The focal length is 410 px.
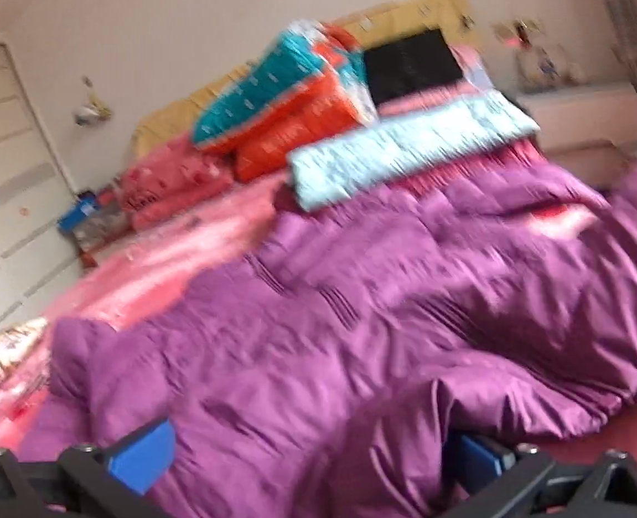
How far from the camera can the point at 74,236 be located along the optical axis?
7.963 ft

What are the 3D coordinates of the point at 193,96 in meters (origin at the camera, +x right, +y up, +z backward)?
(-0.640, 0.879, -2.013)

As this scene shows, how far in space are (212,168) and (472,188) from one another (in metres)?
1.27

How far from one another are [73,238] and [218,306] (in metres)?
2.46

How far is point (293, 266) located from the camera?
53.5 cm

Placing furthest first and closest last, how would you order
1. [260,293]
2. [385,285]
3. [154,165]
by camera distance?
1. [154,165]
2. [260,293]
3. [385,285]

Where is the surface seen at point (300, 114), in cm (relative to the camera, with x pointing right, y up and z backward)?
(-6.1, 51.5, -142.1)

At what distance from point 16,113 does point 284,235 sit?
270.8cm

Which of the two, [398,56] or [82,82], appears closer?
[398,56]

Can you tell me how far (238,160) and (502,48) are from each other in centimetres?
129.7

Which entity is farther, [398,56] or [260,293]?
[398,56]

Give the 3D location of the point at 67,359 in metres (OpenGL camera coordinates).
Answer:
(-0.274, -0.100, -0.385)

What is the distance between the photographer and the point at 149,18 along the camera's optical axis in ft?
6.20

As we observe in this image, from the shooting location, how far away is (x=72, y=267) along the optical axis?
2.36m

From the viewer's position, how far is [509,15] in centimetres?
152.3

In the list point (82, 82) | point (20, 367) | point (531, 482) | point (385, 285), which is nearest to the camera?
point (531, 482)

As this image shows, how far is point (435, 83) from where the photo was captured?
1.37 m

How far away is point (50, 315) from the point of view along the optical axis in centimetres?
109.8

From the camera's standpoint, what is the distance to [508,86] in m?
1.67

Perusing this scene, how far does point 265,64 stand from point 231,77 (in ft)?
2.35

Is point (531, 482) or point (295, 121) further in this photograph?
point (295, 121)

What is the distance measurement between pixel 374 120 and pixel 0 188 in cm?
219.4

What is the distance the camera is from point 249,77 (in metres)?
1.39
